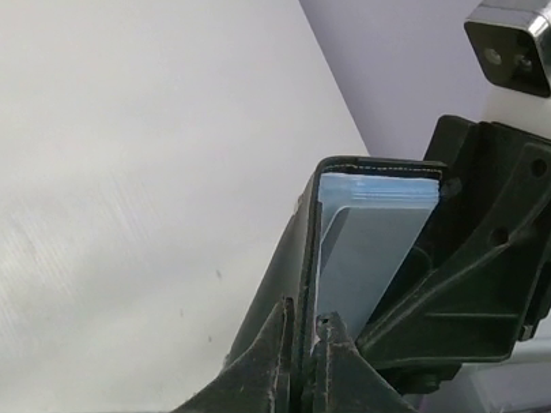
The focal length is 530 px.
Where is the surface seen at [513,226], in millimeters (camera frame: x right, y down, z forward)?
(101, 8, 215)

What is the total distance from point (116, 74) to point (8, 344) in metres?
0.272

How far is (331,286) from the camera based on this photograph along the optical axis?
18.7 centimetres

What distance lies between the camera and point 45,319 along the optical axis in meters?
0.401

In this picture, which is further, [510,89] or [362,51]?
[362,51]

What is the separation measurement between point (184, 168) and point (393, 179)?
1.331 ft

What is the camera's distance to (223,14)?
2.290ft

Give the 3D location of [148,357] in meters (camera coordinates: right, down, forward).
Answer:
(-0.104, 0.125, 0.445)

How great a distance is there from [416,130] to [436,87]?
6.9 cm

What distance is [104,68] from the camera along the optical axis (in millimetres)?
530

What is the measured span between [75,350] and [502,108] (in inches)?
13.33

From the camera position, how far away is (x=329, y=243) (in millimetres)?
169

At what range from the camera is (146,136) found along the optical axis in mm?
533

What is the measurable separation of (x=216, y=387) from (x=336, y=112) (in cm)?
74.8

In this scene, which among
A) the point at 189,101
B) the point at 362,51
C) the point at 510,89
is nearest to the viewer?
the point at 510,89

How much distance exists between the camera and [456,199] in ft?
0.835

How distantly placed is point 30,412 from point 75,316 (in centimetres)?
7.4

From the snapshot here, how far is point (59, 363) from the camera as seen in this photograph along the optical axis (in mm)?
395

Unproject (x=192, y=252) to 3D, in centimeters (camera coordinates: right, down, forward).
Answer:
(-7.8, 4.5, 51.9)

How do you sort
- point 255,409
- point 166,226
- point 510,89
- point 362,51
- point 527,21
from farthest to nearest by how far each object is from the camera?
point 362,51 > point 166,226 > point 510,89 > point 527,21 > point 255,409

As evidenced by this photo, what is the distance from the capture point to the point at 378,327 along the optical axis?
21.7 cm

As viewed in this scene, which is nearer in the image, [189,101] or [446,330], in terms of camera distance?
[446,330]

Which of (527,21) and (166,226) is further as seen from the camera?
(166,226)
